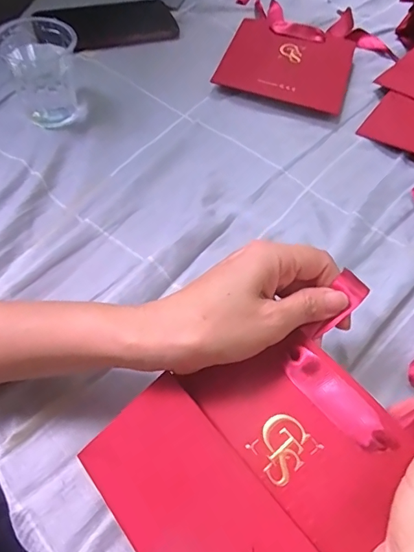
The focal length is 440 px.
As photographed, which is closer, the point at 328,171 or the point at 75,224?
the point at 75,224

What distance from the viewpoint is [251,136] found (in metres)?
0.450

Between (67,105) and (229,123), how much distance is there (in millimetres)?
167

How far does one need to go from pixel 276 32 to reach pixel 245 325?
1.445ft

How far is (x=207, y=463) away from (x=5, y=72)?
436 millimetres

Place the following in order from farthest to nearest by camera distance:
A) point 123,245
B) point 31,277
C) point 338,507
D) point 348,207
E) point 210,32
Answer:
point 210,32 > point 348,207 > point 123,245 > point 31,277 > point 338,507

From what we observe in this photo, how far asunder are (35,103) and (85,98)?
0.051 meters

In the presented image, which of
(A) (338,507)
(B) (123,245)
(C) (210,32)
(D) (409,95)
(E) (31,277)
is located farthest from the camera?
(C) (210,32)

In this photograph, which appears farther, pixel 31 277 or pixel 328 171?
pixel 328 171

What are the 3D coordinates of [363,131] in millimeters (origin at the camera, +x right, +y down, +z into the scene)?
(164, -152, 459)

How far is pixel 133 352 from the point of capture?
8.52 inches

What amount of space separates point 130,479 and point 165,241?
0.182 metres

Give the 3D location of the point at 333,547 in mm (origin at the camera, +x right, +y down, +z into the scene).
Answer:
(61, 129, 213)

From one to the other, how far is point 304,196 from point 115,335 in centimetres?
25.1

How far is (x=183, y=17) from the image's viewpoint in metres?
0.556

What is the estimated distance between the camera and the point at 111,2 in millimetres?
552

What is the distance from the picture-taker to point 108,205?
379mm

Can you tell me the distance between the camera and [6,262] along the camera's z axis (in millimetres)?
339

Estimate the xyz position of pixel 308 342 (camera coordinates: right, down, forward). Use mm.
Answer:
(57, 37, 246)

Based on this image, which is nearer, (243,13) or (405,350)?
(405,350)

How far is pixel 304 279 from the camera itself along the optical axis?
0.253m

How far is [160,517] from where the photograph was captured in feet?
0.765

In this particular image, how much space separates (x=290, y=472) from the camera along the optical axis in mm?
222
